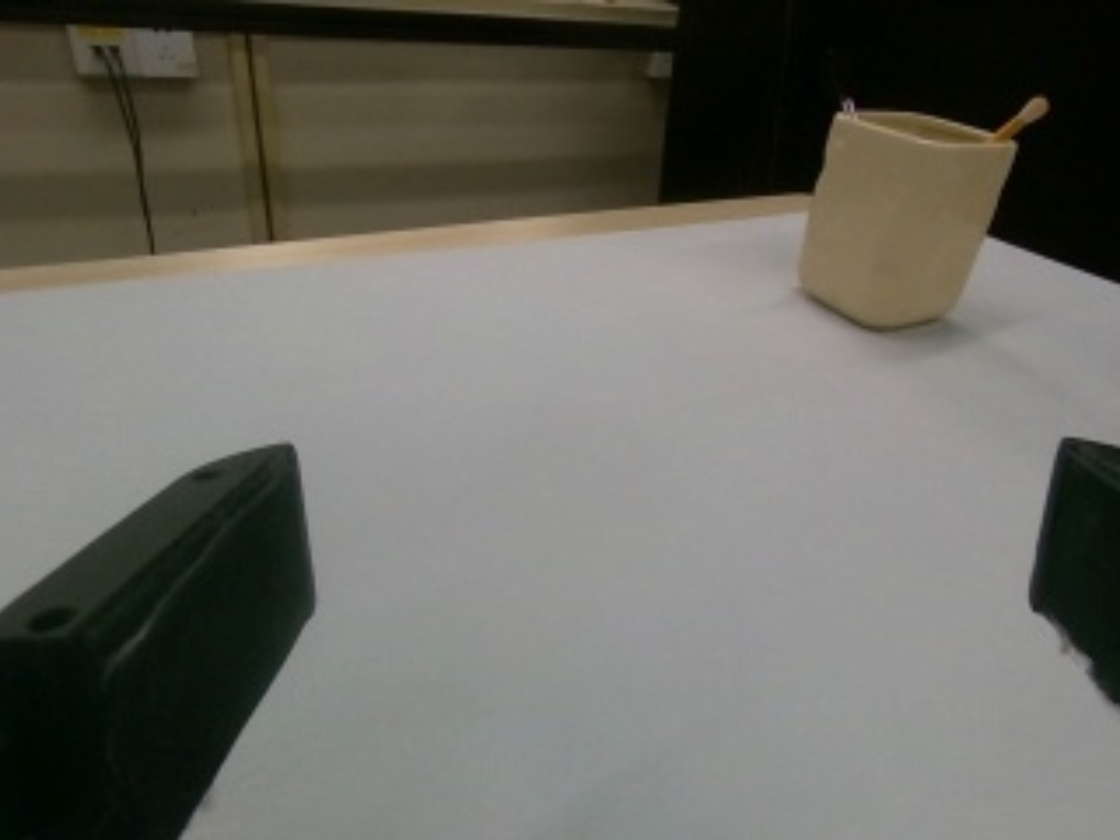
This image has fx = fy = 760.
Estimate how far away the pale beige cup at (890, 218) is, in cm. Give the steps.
Real size: about 10.0 cm
Opposite edges: (812, 196), (980, 244)
Size in pixels = sqrt((980 - 812)^2 + (244 - 196)^2) = 175 px
Distance = focal length * real size / size in pixels = 760 * 10.0 / 175 = 43.4 cm
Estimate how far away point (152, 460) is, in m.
0.277
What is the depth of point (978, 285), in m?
0.545
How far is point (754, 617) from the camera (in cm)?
24.4
